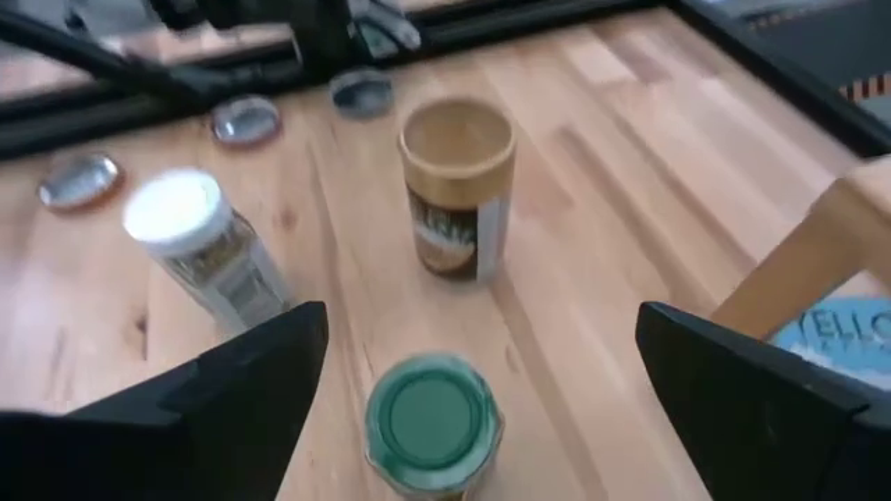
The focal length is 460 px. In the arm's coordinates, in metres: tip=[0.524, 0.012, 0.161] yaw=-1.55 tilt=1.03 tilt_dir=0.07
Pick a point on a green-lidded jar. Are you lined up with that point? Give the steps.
Green-lidded jar: pixel (435, 423)
Where the gripper would land, going straight down: (488, 403)
Offset right in the picture ≈ -0.018 m
Offset up in the picture ≈ -0.007 m
Picture right, in the arm's axes = (cos(yaw), sin(yaw)) = (cos(-1.55), sin(-1.55)) = (0.021, -1.000)
Picture up, in the arm's axes = (-sin(yaw), cos(yaw)) = (1.000, 0.021)
Move = offset right * picture right + offset up * picture up = -0.018 * (0.021, -1.000) + (-0.007) * (1.000, 0.021) = (-0.007, 0.018) m
Goal = tip + move = (0.524, 0.012) + (-0.007, 0.018) = (0.517, 0.030) m
Length of the move = sqrt((-0.007)^2 + 0.018^2) = 0.019 m
Lined up (within 0.02 m)? 0.019 < 0.02, so yes
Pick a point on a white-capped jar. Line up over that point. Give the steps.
White-capped jar: pixel (192, 231)
Where the gripper would land, going straight down: (488, 403)
Offset right in the picture ≈ -0.129 m
Offset up in the picture ≈ 0.080 m
Picture right, in the arm's axes = (cos(yaw), sin(yaw)) = (cos(-1.55), sin(-1.55)) = (0.021, -1.000)
Picture up, in the arm's axes = (-sin(yaw), cos(yaw)) = (1.000, 0.021)
Move = offset right * picture right + offset up * picture up = -0.129 * (0.021, -1.000) + 0.080 * (1.000, 0.021) = (0.077, 0.131) m
Goal = tip + move = (0.524, 0.012) + (0.077, 0.131) = (0.601, 0.143) m
Length of the move = sqrt(0.077^2 + 0.131^2) = 0.152 m
Lined up before moving (within 0.02 m)? 0.152 >= 0.02, so no
